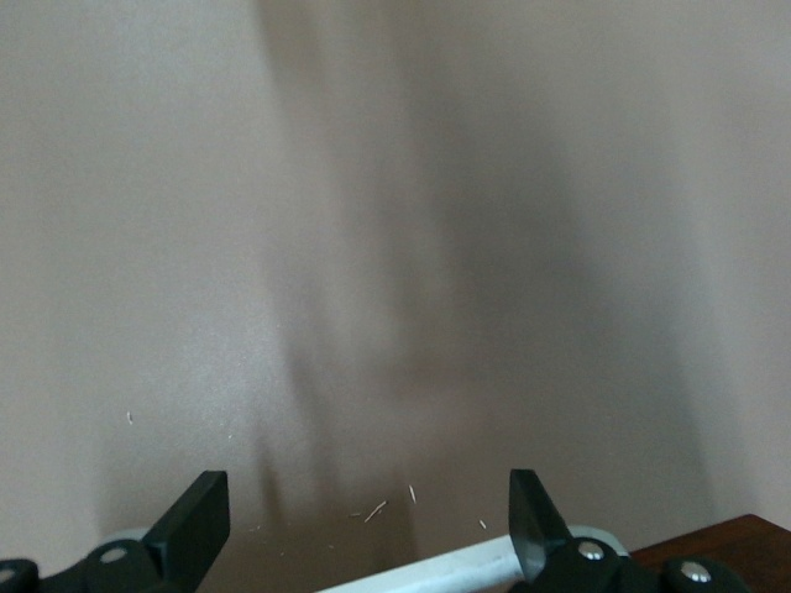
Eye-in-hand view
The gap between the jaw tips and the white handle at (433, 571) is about 34mm.
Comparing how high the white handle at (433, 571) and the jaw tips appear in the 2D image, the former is lower.
